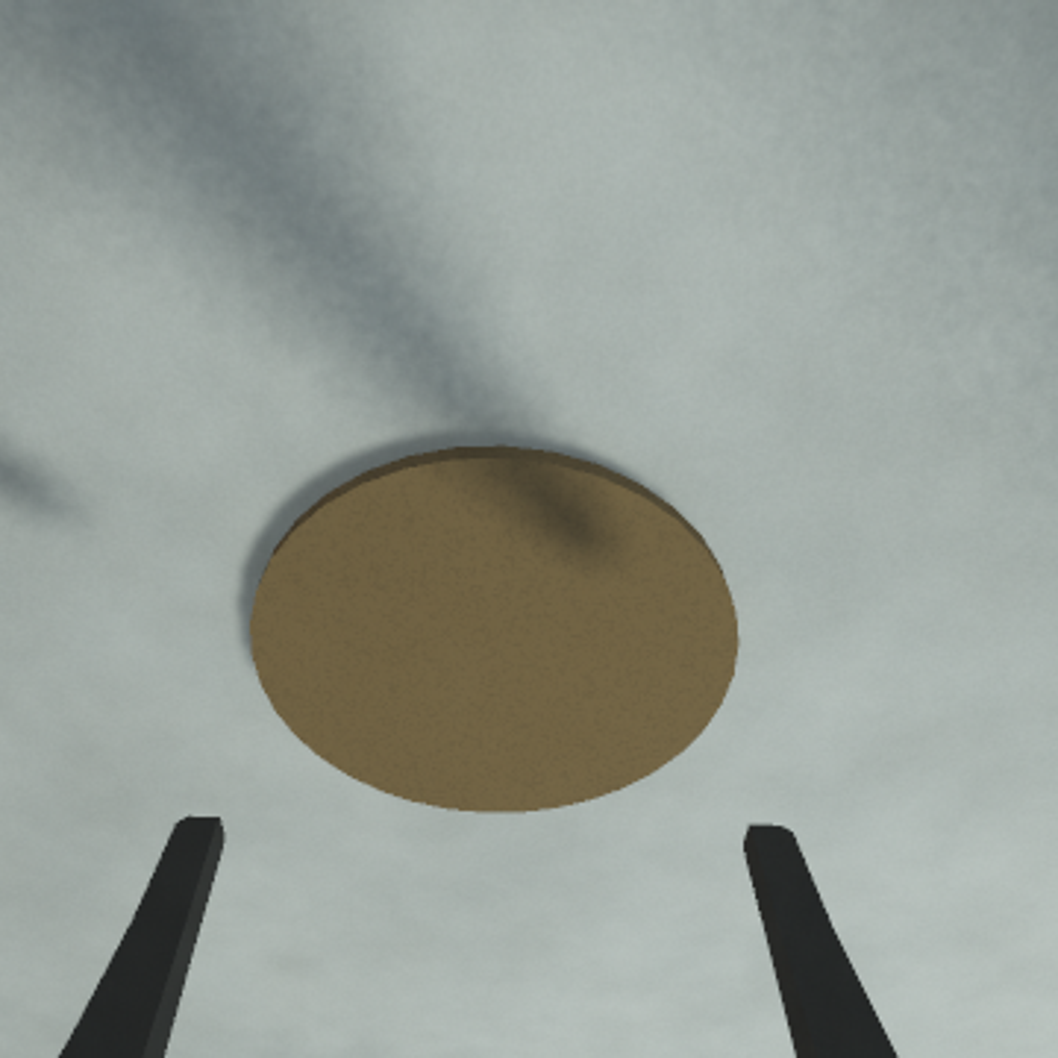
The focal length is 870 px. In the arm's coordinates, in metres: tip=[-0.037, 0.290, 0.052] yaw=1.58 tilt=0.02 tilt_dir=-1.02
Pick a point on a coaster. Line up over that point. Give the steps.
Coaster: at (495, 630)
Spot straight below the gripper: (489, 656)
Error right in the picture ≈ 0.001 m
Error up in the picture ≈ 0.007 m
Picture right, in the arm's axes = (cos(yaw), sin(yaw)) = (cos(1.58), sin(1.58)) = (-0.009, 1.000)
Picture up, in the arm's axes = (-sin(yaw), cos(yaw)) = (-1.000, -0.009)
Move = error right · picture right + error up · picture up = 0.001 · (-0.009, 1.000) + 0.007 · (-1.000, -0.009) = (-0.007, 0.001) m
Goal = tip + move = (-0.037, 0.290) + (-0.007, 0.001) = (-0.044, 0.291) m
Length of the move = √((-0.007)² + 0.001²) = 0.007 m
Lined up before moving (within 0.02 m)? 0.007 < 0.02, so yes
